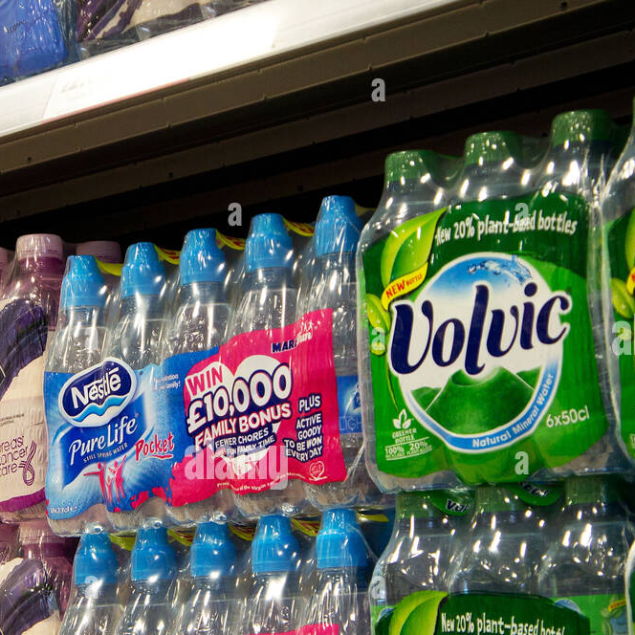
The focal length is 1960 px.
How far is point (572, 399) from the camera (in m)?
1.130
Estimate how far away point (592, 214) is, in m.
1.151
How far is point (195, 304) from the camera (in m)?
1.367
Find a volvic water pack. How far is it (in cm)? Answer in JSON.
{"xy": [486, 313], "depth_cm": 116.2}
